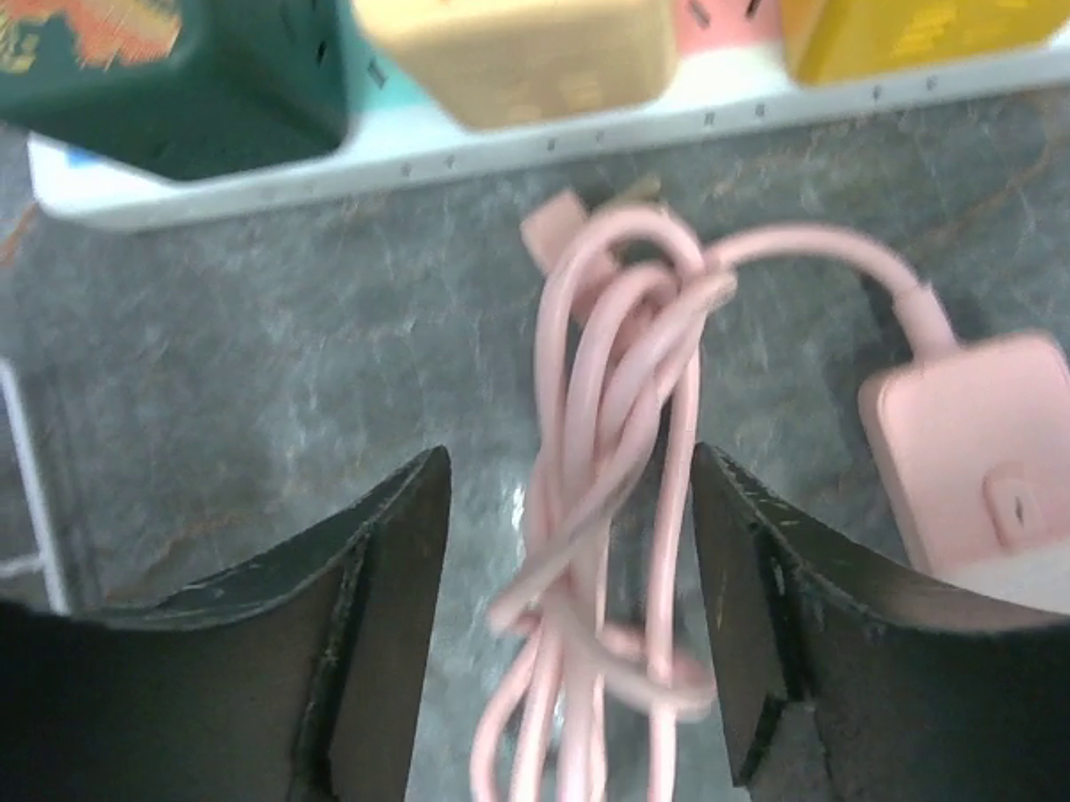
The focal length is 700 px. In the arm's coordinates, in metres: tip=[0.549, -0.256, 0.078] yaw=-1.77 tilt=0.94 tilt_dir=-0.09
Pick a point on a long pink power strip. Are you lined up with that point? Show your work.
Long pink power strip: at (982, 438)
Going straight down, the gripper lands at: (575, 462)
Offset right in the image: about 0.092 m
Offset up in the image: about 0.005 m
Image right, in the arm's axes = (cos(yaw), sin(yaw)) = (cos(-1.77), sin(-1.77)) = (-0.198, -0.980)
Image up, in the arm's axes = (-sin(yaw), cos(yaw)) = (0.980, -0.198)
Move = offset right * image right + offset up * image up = 0.092 * (-0.198, -0.980) + 0.005 * (0.980, -0.198) = (-0.013, -0.091) m
New position = tip + move = (0.549, -0.256) + (-0.013, -0.091) = (0.536, -0.347) m
Length of the move = sqrt((-0.013)^2 + (-0.091)^2) = 0.092 m
Lined up (within 0.02 m)? 0.092 >= 0.02, so no
